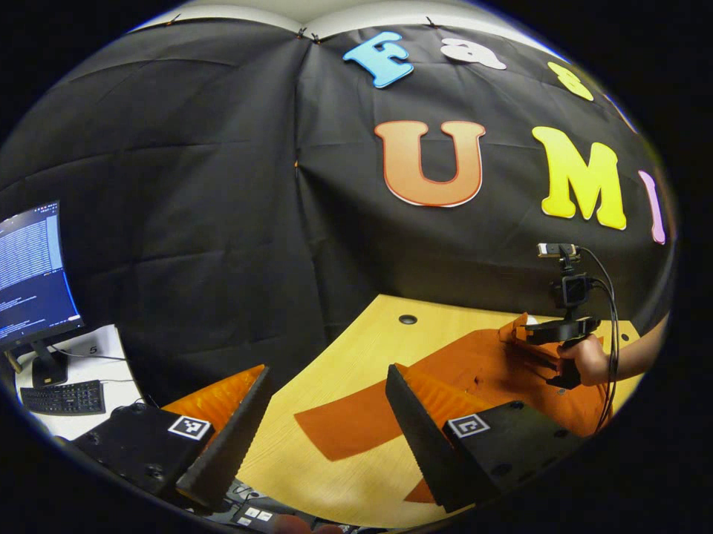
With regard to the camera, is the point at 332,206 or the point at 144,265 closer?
the point at 144,265

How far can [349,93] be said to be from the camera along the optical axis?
633mm

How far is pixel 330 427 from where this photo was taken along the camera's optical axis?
28.9cm

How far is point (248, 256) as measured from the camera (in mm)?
686

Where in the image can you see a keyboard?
(63,398)

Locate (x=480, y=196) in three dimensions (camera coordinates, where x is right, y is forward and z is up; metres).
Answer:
(0.358, 0.584, 0.225)

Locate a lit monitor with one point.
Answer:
(22, 274)

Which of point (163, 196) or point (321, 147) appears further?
point (321, 147)

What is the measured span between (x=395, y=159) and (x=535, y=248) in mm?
514

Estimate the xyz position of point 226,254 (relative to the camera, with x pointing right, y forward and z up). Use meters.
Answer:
(-0.393, 0.643, 0.044)

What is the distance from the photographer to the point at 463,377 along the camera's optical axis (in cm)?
39.9

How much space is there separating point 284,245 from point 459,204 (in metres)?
0.566

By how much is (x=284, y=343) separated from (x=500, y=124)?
1.099 metres

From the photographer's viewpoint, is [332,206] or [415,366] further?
[332,206]

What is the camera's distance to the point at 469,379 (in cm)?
38.8

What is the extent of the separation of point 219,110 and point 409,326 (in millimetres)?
995

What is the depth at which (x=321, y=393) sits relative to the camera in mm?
369

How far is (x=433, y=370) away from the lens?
42.9 cm

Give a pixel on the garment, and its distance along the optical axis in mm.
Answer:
(468, 363), 438 mm

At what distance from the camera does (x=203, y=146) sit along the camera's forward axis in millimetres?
543
